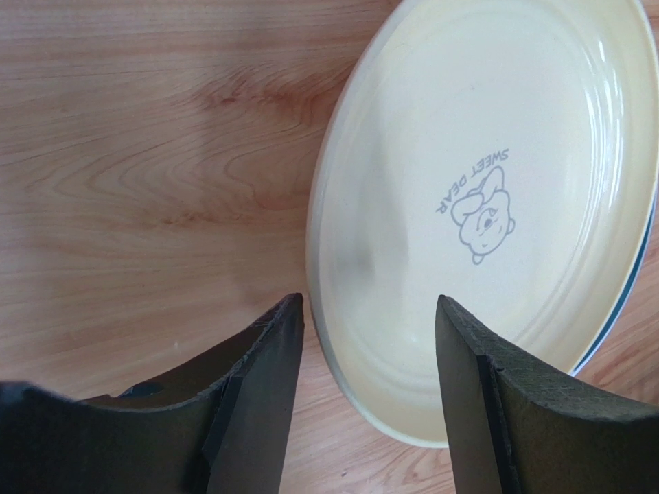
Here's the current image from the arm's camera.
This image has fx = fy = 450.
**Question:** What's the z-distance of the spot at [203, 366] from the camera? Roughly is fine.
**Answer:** about 9 cm

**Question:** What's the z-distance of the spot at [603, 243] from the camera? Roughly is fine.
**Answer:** about 23 cm

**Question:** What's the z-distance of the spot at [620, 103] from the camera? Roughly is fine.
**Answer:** about 20 cm

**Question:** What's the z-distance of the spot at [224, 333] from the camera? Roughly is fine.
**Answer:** about 17 cm

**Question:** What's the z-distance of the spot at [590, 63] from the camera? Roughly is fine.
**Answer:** about 19 cm

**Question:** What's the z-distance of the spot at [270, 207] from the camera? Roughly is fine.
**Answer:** about 17 cm

